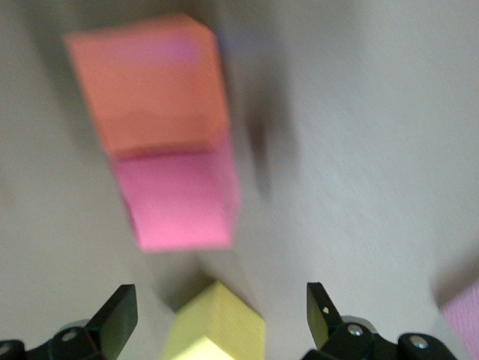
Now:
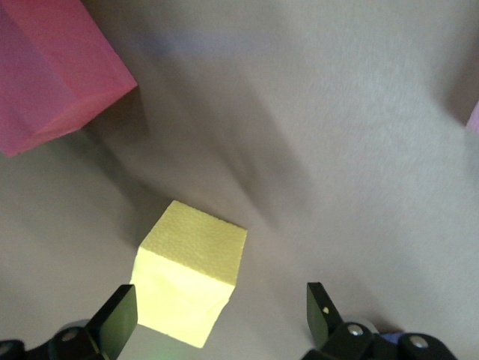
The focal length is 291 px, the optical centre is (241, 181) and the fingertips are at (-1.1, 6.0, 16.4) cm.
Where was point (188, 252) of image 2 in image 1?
[235, 345]
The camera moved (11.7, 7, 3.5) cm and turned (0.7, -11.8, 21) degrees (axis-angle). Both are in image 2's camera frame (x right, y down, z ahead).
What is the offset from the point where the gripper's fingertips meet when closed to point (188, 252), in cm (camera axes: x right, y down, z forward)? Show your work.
Match in image 1: (235, 345)
Lens distortion: small
With the camera's turn undone = (235, 345) rotated by (-0.7, 11.8, -21) degrees = (358, 336)
Shift in x = 358 - 188 = 170 px
Pixels from centre = 358 - 241 = 117 px
Depth = (focal length × move right - pixels from centre × move ahead) / shift = (291 × 11.7 - 117 × 3.5) / 170 = (3404.7 - 409.5) / 170 = 2995.2 / 170 = 17.6 cm
Right of the camera = (x - centre x) × depth / focal length = (188 - 241) × 17.6 / 291 = -3.2 cm
Down from the camera = (y - centre y) × depth / focal length = (252 - 181) × 17.6 / 291 = 4.3 cm
Offset = (right, down, depth) - fingertips = (-3.2, 4.3, 17.6) - (-1.1, 6.0, 16.4) = (-2.1, -1.7, 1.2) cm
Is that point where the fingertips would close? maybe
